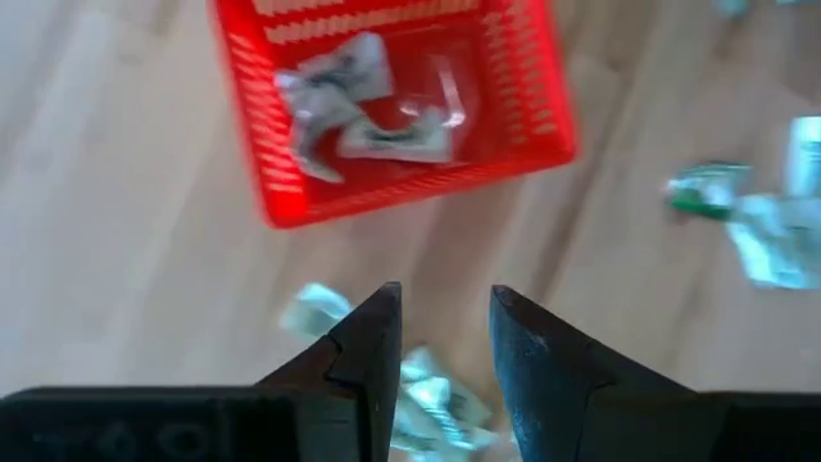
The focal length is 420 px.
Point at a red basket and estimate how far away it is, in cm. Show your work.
Position in the image: (277, 31)
Opposite edges: (240, 116), (557, 49)
Size in pixels = √((557 − 240)² + (116 − 49)²) = 324 px
Physical size ≈ 15.0 cm
Depth = focal length × physical size ÷ size in pixels = 420 × 15.0 ÷ 324 = 19.4 cm
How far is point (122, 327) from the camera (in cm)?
22.7
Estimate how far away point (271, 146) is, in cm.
20.0
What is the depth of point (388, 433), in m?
0.090
